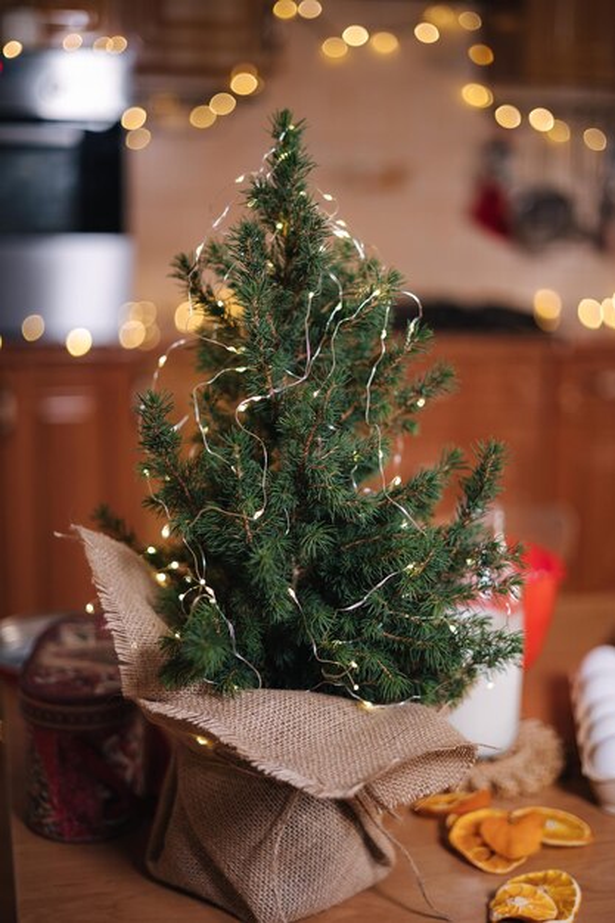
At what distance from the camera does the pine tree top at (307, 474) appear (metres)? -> Approx. 0.995 m.
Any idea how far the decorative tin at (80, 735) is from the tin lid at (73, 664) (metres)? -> Approx. 0.061 m.
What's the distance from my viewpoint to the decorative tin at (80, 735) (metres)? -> Approx. 1.088 m.
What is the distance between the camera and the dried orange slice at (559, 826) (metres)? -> Approx. 1.095 m.
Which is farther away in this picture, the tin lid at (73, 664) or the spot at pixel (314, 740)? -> The tin lid at (73, 664).
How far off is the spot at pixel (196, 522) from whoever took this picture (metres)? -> Approx. 1.003 m.
